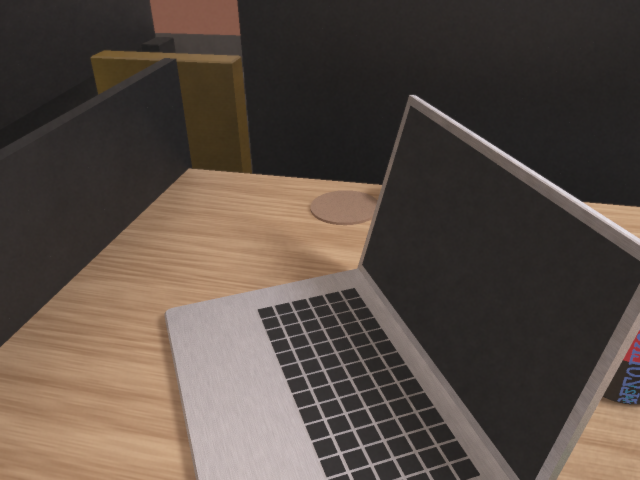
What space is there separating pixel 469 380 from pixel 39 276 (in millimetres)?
473

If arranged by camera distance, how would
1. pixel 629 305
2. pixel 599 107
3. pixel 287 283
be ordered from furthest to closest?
pixel 599 107 → pixel 287 283 → pixel 629 305

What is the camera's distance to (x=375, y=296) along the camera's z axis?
2.203 ft

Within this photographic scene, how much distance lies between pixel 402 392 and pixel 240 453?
15.1 cm

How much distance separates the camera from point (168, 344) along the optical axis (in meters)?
0.631

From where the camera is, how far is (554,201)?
440 millimetres

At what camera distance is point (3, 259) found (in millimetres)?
626

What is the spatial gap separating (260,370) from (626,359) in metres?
0.320

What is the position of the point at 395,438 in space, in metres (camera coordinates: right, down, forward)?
(0.062, 0.162, 0.502)

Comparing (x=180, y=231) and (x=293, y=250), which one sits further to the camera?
(x=180, y=231)

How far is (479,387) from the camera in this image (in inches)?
19.84

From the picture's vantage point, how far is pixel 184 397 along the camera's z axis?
54.9cm

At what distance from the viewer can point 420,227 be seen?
1.968 feet

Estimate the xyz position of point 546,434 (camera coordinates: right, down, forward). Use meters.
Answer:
(0.160, 0.137, 0.434)

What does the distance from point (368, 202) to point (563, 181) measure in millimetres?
518

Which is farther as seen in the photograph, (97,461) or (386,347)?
(386,347)

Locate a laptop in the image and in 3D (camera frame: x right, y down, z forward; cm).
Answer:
(420,332), at (9.6, 8.9, 59.0)

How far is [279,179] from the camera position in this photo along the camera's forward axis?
964 mm
